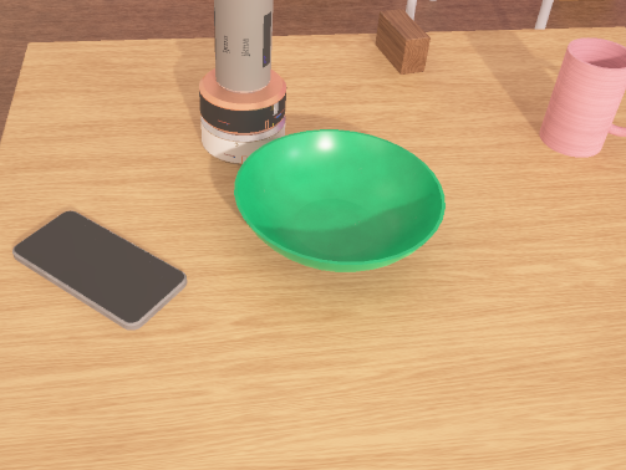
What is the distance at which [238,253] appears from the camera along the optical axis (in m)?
0.60

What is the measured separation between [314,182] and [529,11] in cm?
207.1

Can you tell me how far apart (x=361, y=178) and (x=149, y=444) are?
31.6 cm

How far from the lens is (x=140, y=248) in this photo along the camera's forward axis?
59.0 centimetres

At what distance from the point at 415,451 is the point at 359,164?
28.4 centimetres

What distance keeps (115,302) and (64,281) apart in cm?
4.8

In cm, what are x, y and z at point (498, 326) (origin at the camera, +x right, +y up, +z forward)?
(14.5, -7.1, 56.6)

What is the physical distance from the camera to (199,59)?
84.3 centimetres

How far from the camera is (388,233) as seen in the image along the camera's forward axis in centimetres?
62.9

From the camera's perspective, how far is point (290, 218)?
0.64m

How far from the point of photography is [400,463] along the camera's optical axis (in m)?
0.47

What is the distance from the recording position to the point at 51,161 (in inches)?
26.76

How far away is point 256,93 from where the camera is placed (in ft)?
2.18

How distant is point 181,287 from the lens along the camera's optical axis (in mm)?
565

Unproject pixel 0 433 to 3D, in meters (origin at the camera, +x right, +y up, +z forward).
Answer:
(-0.206, -0.131, 0.468)

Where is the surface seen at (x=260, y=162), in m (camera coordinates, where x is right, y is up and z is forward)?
(-0.048, 0.066, 0.639)

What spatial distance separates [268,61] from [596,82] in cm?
31.6
